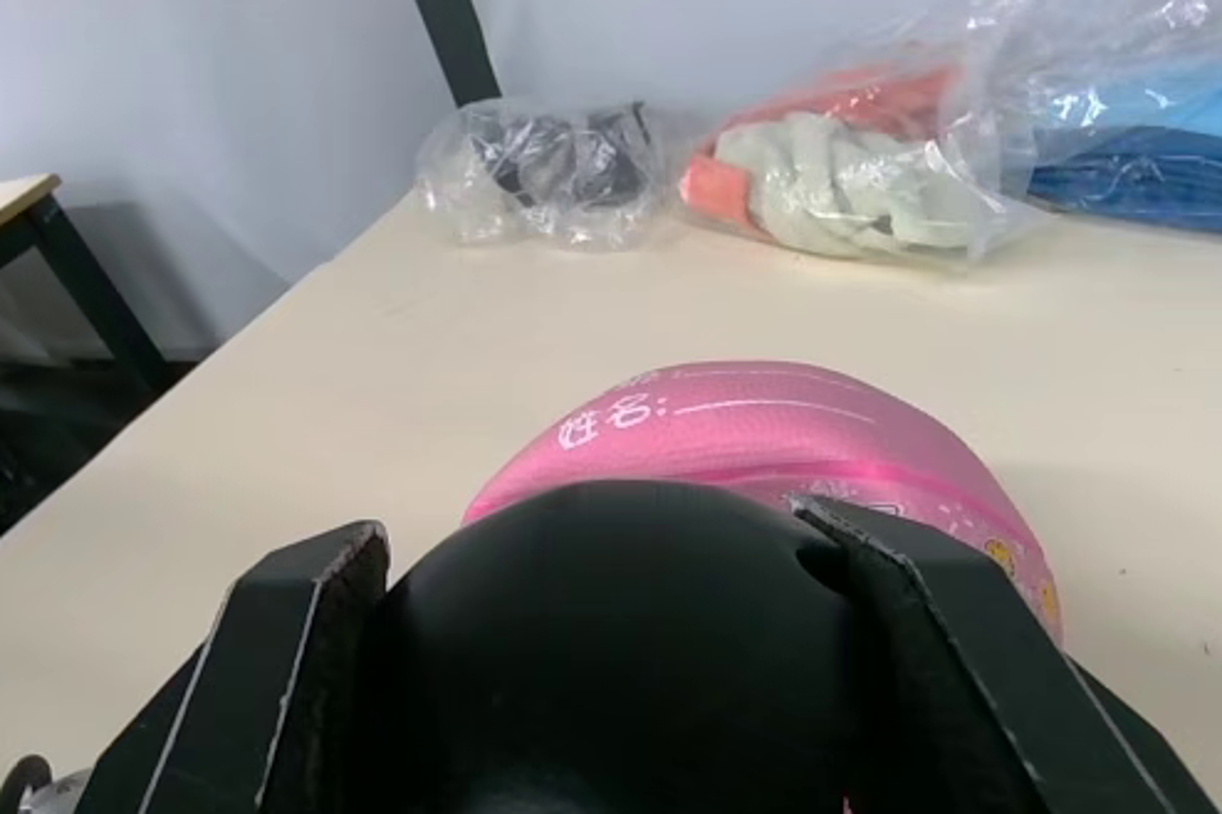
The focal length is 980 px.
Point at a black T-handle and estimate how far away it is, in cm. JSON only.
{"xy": [604, 689], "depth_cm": 7.0}
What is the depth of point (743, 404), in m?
0.260
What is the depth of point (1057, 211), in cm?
52.6
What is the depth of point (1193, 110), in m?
0.470
